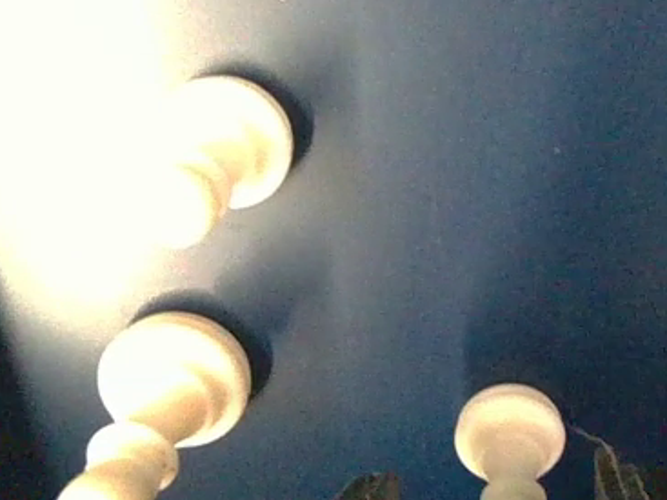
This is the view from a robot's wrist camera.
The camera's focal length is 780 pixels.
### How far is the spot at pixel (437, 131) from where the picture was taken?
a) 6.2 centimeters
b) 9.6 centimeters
b

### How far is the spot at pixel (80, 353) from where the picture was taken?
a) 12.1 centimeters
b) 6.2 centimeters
a

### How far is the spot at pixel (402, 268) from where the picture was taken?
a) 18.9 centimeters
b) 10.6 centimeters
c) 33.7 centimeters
b

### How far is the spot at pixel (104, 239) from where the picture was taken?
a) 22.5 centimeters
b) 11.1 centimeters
b

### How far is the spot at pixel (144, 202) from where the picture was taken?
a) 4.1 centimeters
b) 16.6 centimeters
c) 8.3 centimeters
c

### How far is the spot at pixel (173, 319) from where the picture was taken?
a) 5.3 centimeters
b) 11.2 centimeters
b

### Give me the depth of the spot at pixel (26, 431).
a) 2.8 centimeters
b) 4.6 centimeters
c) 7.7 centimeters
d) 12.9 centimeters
d

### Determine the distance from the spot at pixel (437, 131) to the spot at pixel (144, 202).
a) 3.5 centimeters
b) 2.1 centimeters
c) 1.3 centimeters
a

